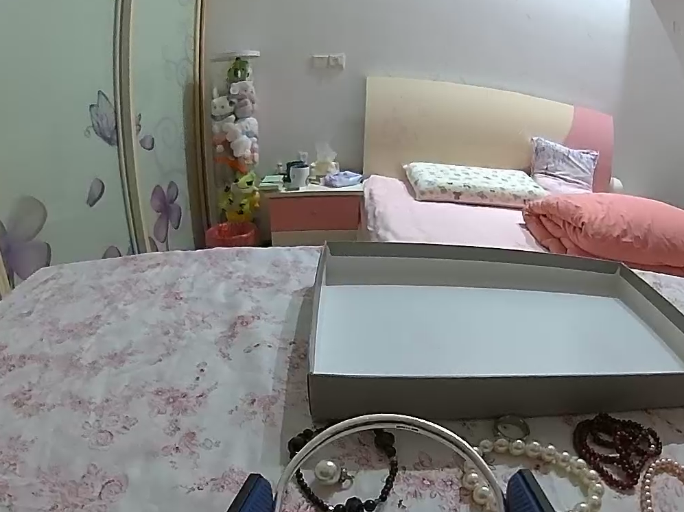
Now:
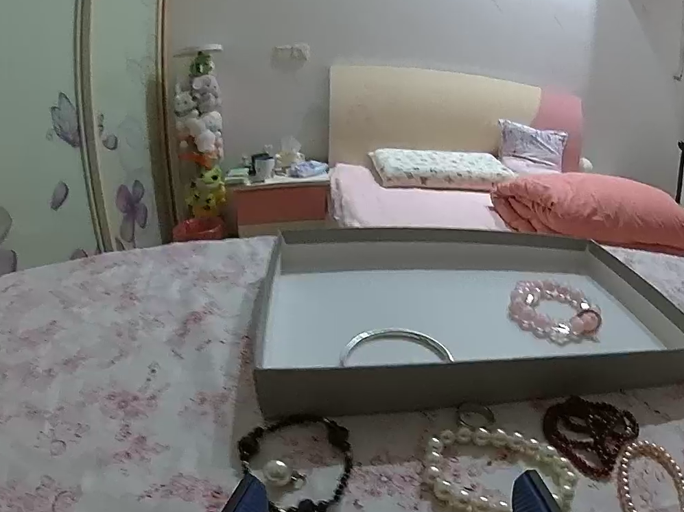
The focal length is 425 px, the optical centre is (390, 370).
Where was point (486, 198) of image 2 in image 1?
[518, 215]
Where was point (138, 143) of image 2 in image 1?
[174, 144]
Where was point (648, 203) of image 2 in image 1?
[677, 226]
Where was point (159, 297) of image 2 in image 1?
[204, 299]
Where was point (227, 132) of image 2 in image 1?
[262, 138]
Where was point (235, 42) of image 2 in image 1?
[273, 47]
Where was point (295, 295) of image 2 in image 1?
[339, 305]
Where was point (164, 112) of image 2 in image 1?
[200, 115]
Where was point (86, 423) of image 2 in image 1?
[133, 416]
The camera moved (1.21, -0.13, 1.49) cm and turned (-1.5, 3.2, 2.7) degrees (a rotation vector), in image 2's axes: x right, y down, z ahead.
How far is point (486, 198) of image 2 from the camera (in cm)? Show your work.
In image 1: (518, 215)
Lens distortion: too large to triangulate
Depth ≈ 175.2 cm
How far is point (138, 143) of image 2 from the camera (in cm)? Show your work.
In image 1: (174, 144)
Lens distortion: too large to triangulate
Depth ≈ 147.5 cm
